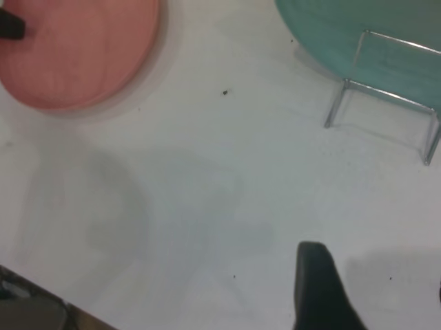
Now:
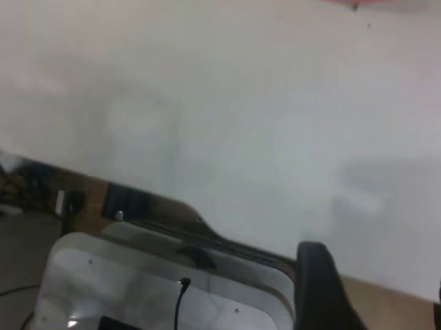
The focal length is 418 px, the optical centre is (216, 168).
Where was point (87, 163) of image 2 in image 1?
[87, 295]
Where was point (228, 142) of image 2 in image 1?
[256, 299]
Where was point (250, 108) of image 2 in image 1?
[287, 261]
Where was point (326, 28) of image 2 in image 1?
[388, 182]
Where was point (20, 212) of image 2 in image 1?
[28, 296]
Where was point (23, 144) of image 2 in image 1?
[22, 258]
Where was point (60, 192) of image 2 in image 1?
hidden
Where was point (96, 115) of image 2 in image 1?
[108, 239]
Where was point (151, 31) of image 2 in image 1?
[184, 155]
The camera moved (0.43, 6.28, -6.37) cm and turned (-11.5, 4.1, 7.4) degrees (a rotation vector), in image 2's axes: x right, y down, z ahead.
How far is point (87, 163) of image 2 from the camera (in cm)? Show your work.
Same point in image 1: (87, 295)
Lens distortion: small
With the camera's turn undone = (87, 295) rotated by (11.5, -4.1, -7.4) degrees = (72, 226)
Parallax in y = 226 - 163 = 63 px
Pixels from centre = 226 - 168 = 58 px
Depth = (focal length * move down - pixels from centre * move ahead) / parallax = (418 * 6.28 - 58 * (-6.37)) / 63 = (2625.04 - (-369.46)) / 63 = 2994.5 / 63 = 47.5 cm
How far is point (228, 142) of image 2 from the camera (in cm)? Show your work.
Same point in image 1: (256, 299)
Lens distortion: small
With the camera's turn undone = (256, 299) rotated by (11.5, -4.1, -7.4) degrees = (235, 207)
Parallax in y = 207 - 142 = 65 px
Pixels from centre = 207 - 168 = 39 px
Depth = (focal length * move down - pixels from centre * move ahead) / parallax = (418 * 6.28 - 39 * (-6.37)) / 65 = (2625.04 - (-248.43)) / 65 = 2873.47 / 65 = 44.2 cm
